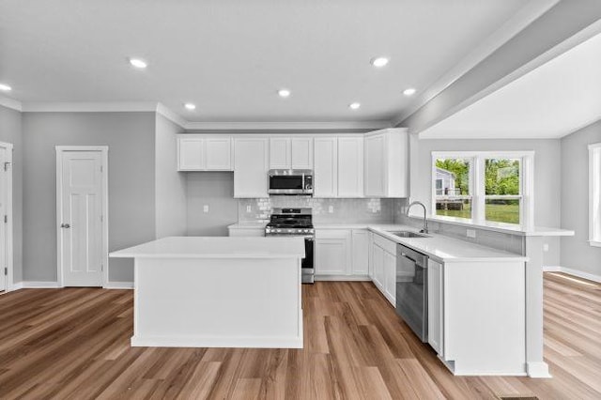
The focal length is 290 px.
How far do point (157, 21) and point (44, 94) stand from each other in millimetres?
2769

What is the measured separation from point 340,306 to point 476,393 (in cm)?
171

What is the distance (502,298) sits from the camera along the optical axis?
2137 millimetres

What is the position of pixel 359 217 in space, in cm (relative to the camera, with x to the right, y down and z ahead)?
(107, 32, 522)

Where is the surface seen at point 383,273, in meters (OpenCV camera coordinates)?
(1.11, 0.98, 3.83)

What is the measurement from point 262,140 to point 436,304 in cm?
362

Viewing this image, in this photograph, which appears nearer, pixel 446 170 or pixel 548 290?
pixel 548 290

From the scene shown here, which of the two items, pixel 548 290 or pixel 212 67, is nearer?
pixel 212 67

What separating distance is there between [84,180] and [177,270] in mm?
2812

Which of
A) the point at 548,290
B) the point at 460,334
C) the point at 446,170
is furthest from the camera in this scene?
the point at 446,170

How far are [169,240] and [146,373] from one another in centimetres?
128

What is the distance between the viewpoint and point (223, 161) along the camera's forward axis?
4.91 m

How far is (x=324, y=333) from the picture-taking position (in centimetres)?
280

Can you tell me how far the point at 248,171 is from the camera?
16.1 ft

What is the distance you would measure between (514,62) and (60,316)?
199 inches

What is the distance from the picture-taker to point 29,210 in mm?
4207

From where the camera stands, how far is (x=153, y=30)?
233 cm

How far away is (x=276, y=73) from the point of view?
315 cm

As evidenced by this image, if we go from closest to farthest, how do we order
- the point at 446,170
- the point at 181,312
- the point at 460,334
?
the point at 460,334, the point at 181,312, the point at 446,170

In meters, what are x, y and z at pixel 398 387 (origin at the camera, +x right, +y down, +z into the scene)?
(0.69, 1.31, 2.01)

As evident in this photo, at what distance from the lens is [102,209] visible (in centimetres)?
418

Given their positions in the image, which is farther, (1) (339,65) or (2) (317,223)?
(2) (317,223)

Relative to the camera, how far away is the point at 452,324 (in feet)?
7.14
